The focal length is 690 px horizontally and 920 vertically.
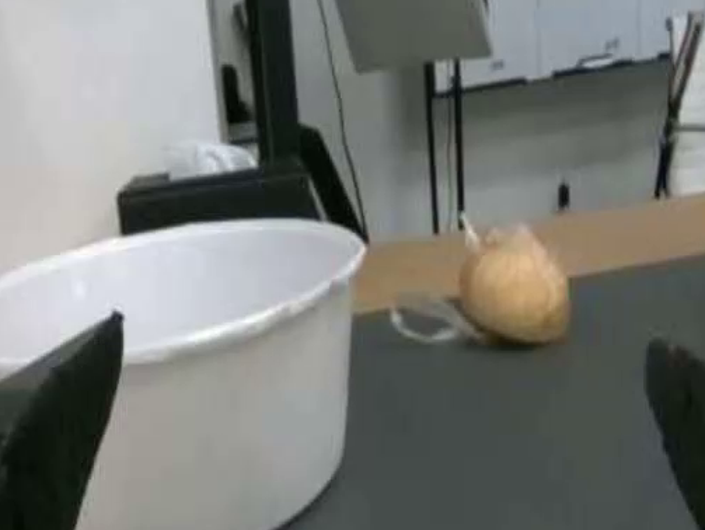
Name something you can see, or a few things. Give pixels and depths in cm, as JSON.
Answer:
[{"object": "bowl", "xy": [175, 391], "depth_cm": 27.9}]

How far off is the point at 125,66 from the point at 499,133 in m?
2.639

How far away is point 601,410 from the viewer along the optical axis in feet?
1.360

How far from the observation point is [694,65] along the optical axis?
2.592 metres

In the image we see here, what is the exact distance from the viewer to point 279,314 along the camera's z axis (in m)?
0.291

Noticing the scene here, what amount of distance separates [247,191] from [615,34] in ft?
9.120

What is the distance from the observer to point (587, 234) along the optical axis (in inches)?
31.42

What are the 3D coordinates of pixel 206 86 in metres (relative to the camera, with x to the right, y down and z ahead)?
(-0.172, -0.156, 0.815)

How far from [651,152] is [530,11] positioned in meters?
0.906

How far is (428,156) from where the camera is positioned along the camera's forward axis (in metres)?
2.962

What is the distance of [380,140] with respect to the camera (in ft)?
10.291

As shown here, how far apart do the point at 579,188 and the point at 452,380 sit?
3095mm

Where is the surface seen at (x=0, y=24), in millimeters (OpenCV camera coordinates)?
(-395, -201, 770)

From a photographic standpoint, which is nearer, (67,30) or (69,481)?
(69,481)

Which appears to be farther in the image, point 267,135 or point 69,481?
point 267,135

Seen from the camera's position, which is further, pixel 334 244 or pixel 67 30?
pixel 67 30

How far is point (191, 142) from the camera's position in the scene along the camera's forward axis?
30.22 inches

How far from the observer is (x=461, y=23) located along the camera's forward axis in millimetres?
1897
